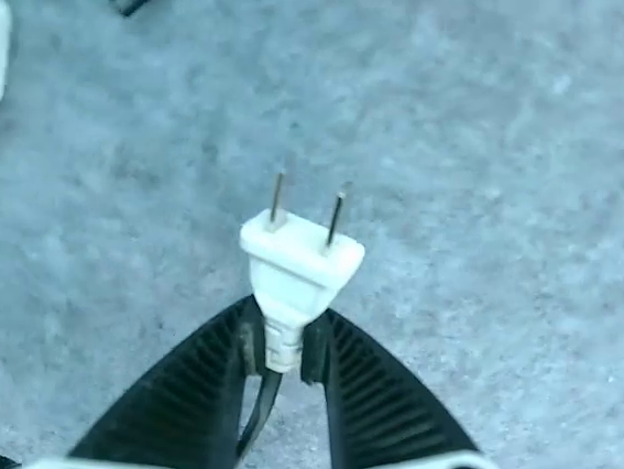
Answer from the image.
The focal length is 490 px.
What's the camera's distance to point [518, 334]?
18.3 centimetres
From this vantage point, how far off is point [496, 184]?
15.6 centimetres
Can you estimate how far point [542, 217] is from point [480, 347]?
5.6 centimetres
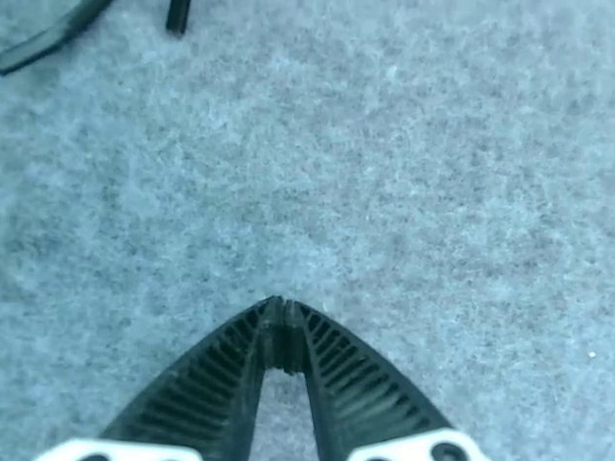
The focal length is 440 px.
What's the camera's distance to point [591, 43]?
14.2 centimetres
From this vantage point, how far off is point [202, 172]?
12.9 centimetres
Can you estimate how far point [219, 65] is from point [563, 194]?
11.3 centimetres
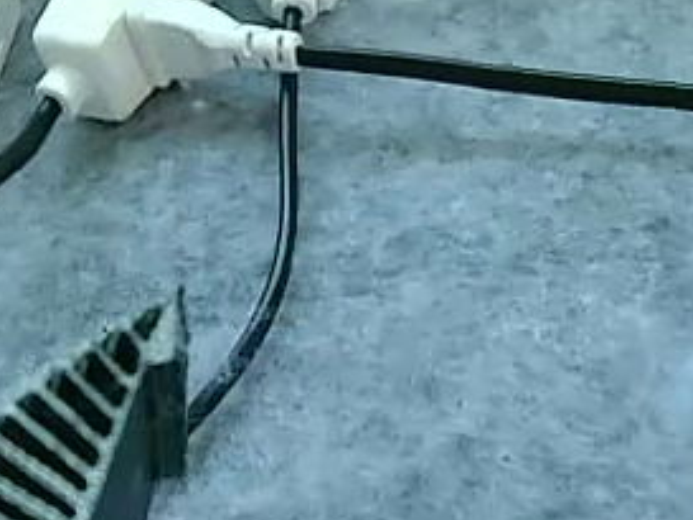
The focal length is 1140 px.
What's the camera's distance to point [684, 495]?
19.7 centimetres
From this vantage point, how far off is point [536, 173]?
23.6 centimetres
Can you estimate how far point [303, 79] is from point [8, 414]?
17.1 centimetres
